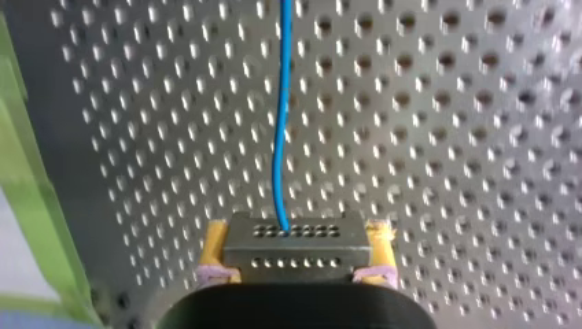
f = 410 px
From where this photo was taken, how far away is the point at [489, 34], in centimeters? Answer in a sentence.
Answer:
The point at [489, 34] appears at a camera distance of 19.6 centimeters.
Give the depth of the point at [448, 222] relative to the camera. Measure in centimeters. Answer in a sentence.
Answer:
Seen from the camera, the point at [448, 222] lies at a depth of 25.0 centimeters.
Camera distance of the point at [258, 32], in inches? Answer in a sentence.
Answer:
In camera coordinates, the point at [258, 32] has a depth of 8.5 inches.
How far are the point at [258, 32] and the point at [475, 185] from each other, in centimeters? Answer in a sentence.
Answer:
Taking depth into account, the point at [258, 32] and the point at [475, 185] are 14.7 centimeters apart.
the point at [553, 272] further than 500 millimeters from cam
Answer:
no
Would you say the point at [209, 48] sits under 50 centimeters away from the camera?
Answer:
yes
